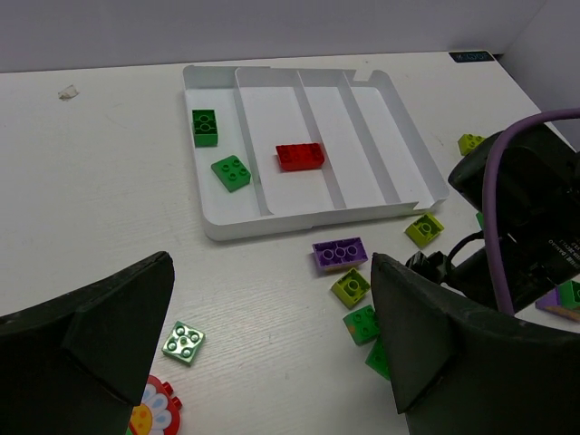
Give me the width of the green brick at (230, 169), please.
Around 35mm across.
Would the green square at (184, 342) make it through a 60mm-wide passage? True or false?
True
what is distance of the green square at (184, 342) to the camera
The camera is 355mm from the green square at (184, 342).
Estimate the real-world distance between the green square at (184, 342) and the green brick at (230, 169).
Best guess: 217mm.
